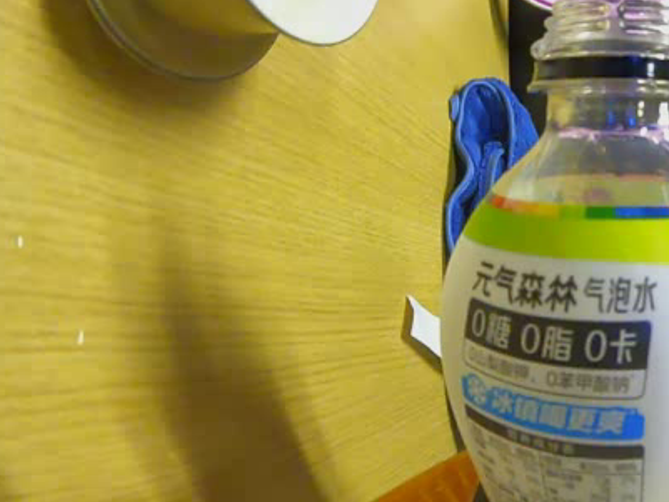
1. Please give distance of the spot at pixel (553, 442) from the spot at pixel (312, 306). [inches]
7.2
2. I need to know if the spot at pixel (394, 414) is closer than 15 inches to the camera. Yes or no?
Yes.
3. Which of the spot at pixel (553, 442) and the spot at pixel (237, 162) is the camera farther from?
spot at pixel (237, 162)
